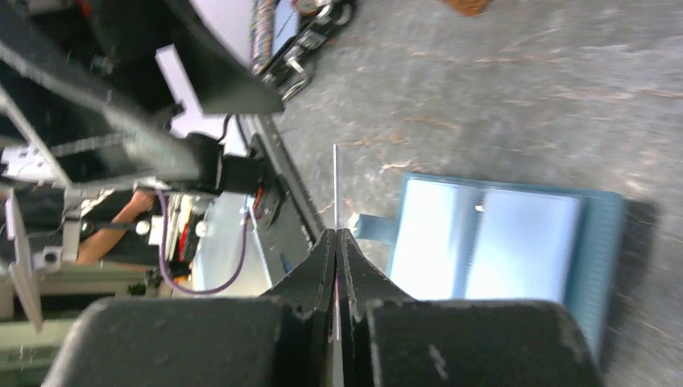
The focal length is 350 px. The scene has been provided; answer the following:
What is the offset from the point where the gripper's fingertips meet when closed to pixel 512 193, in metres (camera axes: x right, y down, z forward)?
(0.097, -0.018, 0.042)

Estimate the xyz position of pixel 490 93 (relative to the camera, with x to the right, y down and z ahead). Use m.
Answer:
(0.099, -0.066, 0.227)

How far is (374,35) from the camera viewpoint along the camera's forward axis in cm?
35.0

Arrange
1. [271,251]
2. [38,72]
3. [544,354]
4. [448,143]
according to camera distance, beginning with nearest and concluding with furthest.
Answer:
[544,354] < [38,72] < [448,143] < [271,251]

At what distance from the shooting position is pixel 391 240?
286 mm

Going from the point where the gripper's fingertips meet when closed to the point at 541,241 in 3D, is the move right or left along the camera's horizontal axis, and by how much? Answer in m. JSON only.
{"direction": "right", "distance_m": 0.099}

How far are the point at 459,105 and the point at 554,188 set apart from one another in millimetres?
95

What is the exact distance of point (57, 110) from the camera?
172 millimetres

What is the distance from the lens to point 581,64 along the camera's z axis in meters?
0.181

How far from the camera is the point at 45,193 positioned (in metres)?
0.769

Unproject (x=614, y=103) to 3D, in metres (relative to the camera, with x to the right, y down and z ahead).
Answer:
(0.133, -0.044, 0.167)

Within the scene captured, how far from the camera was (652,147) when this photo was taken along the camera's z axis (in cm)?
15.3

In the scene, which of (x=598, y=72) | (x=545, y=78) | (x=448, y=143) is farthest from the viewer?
(x=448, y=143)

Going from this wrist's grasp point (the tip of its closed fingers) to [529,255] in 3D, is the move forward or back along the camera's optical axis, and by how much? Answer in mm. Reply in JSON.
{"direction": "forward", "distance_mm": 24}

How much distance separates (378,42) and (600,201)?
0.259m

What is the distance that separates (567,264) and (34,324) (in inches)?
42.95

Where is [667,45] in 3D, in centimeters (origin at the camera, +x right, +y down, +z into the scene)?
(14.5, -6.6, 15.3)

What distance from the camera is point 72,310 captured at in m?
5.516

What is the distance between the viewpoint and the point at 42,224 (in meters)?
0.778

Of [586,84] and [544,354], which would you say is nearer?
[544,354]

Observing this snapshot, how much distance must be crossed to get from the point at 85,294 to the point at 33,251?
6175mm

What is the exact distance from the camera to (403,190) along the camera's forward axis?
0.919 feet

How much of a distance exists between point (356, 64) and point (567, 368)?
1.242 feet

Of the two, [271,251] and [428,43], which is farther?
[271,251]

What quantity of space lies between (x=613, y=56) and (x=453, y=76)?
0.102 metres

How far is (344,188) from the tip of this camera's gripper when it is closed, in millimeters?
220

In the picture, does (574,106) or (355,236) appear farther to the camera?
(355,236)
